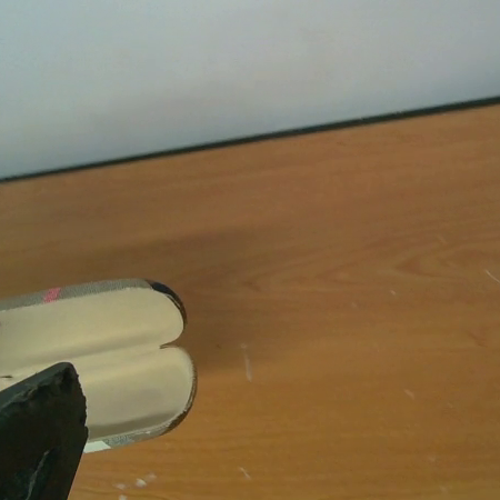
Q: Along the tool's pointing axis, how far past the tip is the case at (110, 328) in cm? Just the number.
A: 15.0
Q: The case: left or right of the hand?
A: left
